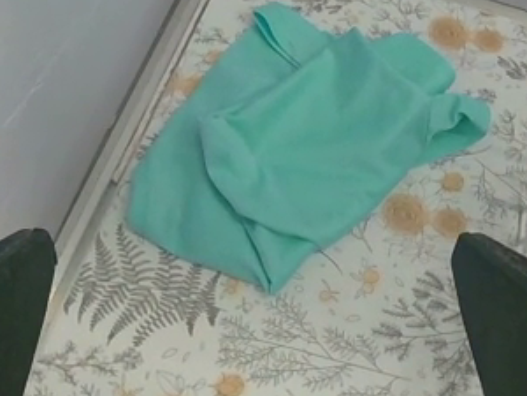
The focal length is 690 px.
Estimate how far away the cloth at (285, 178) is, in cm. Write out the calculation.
Real size: about 27.7 cm
Edges: (215, 268), (399, 35)
Size in pixels = sqrt((399 - 215)^2 + (268 - 35)^2) = 297 px
Distance from the camera = focal length * real size / size in pixels = 690 * 27.7 / 297 = 64.4 cm
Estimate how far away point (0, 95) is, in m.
0.458
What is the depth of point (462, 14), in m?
0.701
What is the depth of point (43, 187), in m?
0.571
